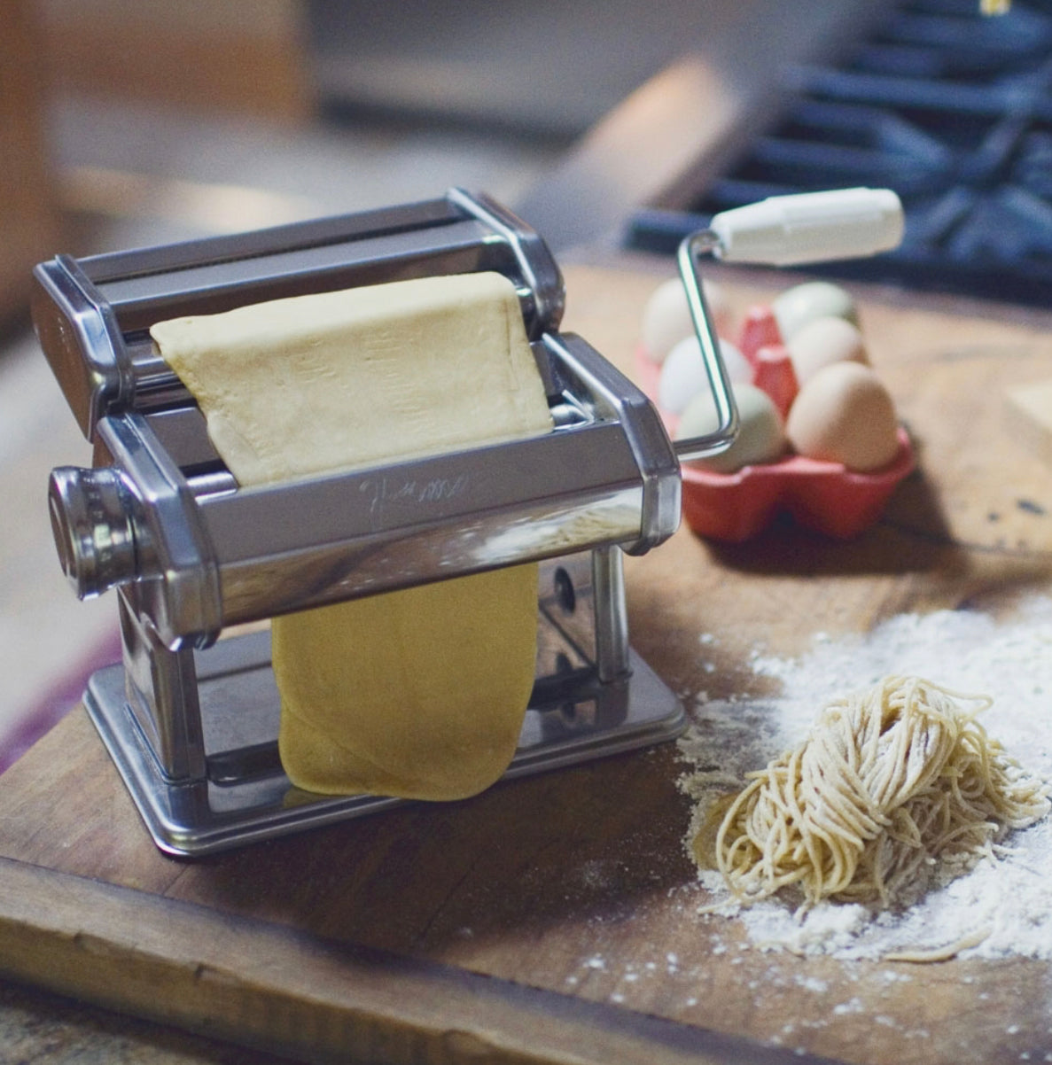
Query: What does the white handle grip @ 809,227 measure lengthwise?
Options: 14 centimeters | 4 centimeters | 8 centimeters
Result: 8 centimeters
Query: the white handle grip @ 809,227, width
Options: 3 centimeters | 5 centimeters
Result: 3 centimeters
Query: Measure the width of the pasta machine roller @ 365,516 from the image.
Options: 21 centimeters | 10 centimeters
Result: 21 centimeters
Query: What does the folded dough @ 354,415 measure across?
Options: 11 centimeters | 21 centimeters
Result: 11 centimeters
